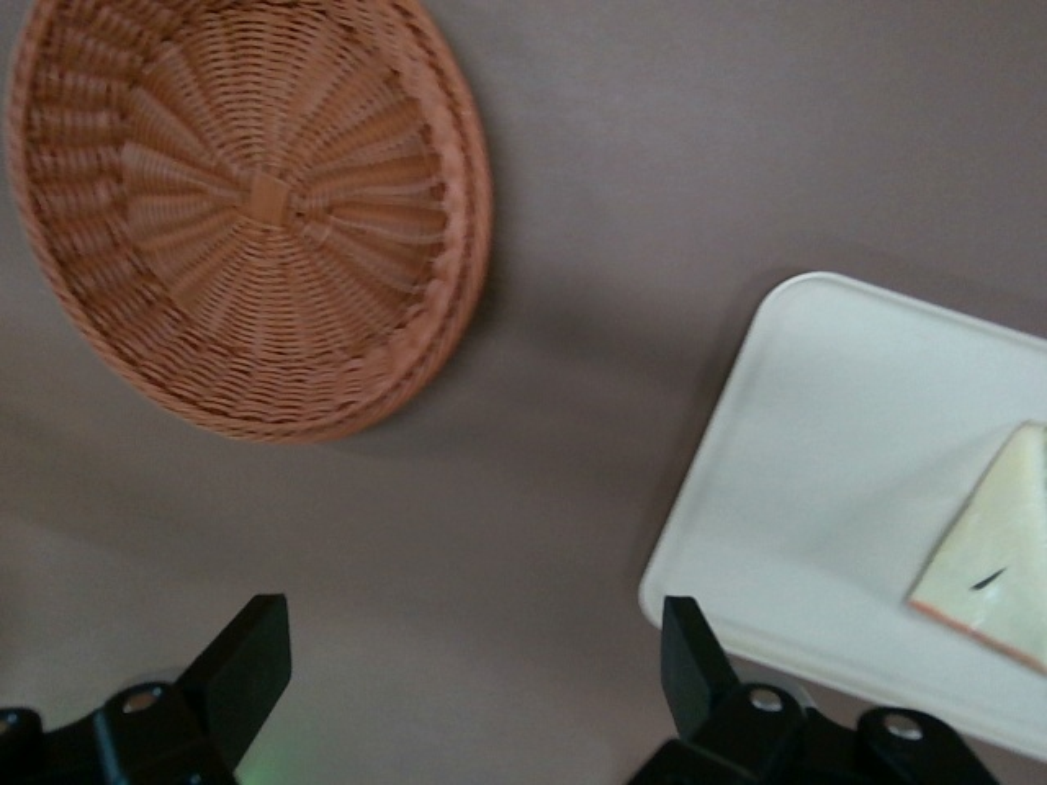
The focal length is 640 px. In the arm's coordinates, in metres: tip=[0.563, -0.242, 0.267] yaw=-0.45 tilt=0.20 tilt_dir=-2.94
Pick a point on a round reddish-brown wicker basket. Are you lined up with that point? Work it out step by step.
Round reddish-brown wicker basket: pixel (252, 179)
Where the gripper would land: (570, 368)
Gap right in the image ≈ -0.198 m
Gap up in the image ≈ 0.120 m
Image right, in the arm's axes = (cos(yaw), sin(yaw)) = (cos(-0.45), sin(-0.45)) = (0.900, -0.435)
Image up, in the arm's axes = (-sin(yaw), cos(yaw)) = (0.435, 0.900)
Move = gap right * image right + gap up * image up = -0.198 * (0.900, -0.435) + 0.120 * (0.435, 0.900) = (-0.126, 0.194) m
New position = tip + move = (0.563, -0.242) + (-0.126, 0.194) = (0.437, -0.048) m
Length of the move = sqrt((-0.126)^2 + 0.194^2) = 0.231 m
Lined up (within 0.02 m)? 0.231 >= 0.02, so no
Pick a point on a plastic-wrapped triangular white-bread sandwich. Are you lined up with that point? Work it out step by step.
Plastic-wrapped triangular white-bread sandwich: pixel (984, 581)
Where the gripper would land: (570, 368)
Gap right in the image ≈ 0.271 m
Gap up in the image ≈ -0.137 m
Image right, in the arm's axes = (cos(yaw), sin(yaw)) = (cos(-0.45), sin(-0.45)) = (0.900, -0.435)
Image up, in the arm's axes = (-sin(yaw), cos(yaw)) = (0.435, 0.900)
Move = gap right * image right + gap up * image up = 0.271 * (0.900, -0.435) + (-0.137) * (0.435, 0.900) = (0.184, -0.241) m
New position = tip + move = (0.563, -0.242) + (0.184, -0.241) = (0.747, -0.483) m
Length of the move = sqrt(0.184^2 + (-0.241)^2) = 0.303 m
Lined up (within 0.02 m)? 0.303 >= 0.02, so no
